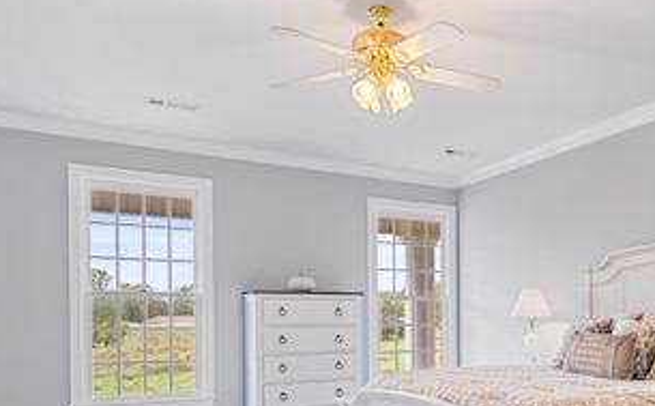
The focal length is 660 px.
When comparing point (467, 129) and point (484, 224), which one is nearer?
point (467, 129)

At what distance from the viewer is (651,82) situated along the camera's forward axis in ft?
12.9

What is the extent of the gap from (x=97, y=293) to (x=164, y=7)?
297 cm

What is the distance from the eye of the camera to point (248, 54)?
395 cm

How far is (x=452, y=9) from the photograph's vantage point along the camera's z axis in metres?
3.15

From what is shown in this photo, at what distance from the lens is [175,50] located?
13.0 ft

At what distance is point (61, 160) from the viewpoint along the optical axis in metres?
5.64

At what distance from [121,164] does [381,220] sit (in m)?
2.37

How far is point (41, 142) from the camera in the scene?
5.61 meters

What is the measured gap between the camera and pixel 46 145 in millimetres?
5616

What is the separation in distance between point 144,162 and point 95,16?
94.0 inches

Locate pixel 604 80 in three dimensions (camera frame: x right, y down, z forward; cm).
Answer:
(172, -77, 394)

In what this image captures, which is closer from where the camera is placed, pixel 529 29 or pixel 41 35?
pixel 529 29

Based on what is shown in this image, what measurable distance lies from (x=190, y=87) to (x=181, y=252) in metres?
1.84

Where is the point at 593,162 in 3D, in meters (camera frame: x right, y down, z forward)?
(2.10, -0.33, 4.98)

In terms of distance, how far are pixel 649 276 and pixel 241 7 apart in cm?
306

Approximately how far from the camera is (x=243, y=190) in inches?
242

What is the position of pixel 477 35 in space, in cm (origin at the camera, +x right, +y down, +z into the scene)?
(79, -86, 342)

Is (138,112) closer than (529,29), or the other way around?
(529,29)

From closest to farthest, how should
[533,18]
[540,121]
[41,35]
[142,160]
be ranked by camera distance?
1. [533,18]
2. [41,35]
3. [540,121]
4. [142,160]

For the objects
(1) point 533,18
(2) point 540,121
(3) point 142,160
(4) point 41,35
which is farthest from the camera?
(3) point 142,160

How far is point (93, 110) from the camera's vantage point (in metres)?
5.29

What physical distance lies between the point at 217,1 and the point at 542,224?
3411 millimetres
